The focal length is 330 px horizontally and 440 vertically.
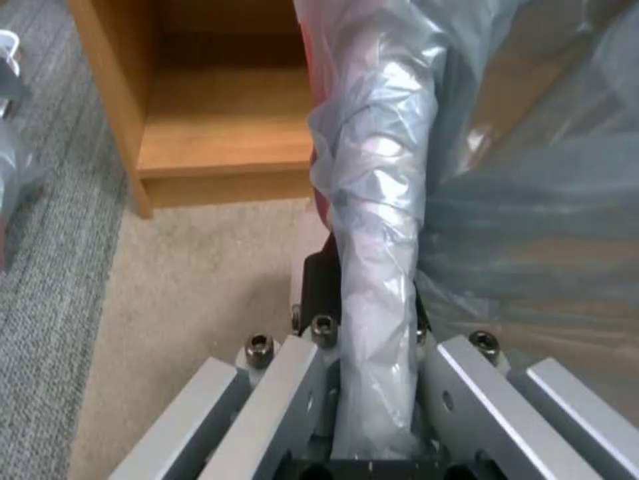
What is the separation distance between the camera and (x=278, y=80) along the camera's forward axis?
1.840 feet

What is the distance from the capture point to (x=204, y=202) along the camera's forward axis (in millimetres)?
487

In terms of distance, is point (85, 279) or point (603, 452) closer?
point (603, 452)

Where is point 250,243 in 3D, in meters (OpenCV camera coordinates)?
(-0.099, 0.002, 0.467)

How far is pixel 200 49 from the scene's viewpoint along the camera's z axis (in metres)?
0.584

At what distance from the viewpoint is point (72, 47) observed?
662mm

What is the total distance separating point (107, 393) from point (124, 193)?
23.4cm

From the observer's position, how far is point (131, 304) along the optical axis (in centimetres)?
40.4

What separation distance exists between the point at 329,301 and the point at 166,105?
47.8cm

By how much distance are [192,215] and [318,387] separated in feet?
1.427

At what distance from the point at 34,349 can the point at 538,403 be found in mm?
476

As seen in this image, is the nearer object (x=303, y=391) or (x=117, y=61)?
(x=303, y=391)

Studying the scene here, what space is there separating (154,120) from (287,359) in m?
0.476

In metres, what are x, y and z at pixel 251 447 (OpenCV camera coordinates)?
(-0.014, 0.031, 0.066)

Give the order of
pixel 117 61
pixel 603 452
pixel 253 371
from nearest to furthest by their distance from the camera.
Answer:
pixel 603 452, pixel 253 371, pixel 117 61

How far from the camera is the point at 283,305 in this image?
0.426m

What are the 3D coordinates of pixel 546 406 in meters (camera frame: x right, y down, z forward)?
(0.053, 0.029, 0.075)

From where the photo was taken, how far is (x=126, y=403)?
0.349 m

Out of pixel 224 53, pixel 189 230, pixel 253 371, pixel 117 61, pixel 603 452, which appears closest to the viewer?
pixel 603 452

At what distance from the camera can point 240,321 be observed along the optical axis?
16.12 inches

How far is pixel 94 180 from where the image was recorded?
494 millimetres

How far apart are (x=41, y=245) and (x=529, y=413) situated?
550 millimetres

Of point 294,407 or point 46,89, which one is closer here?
point 294,407
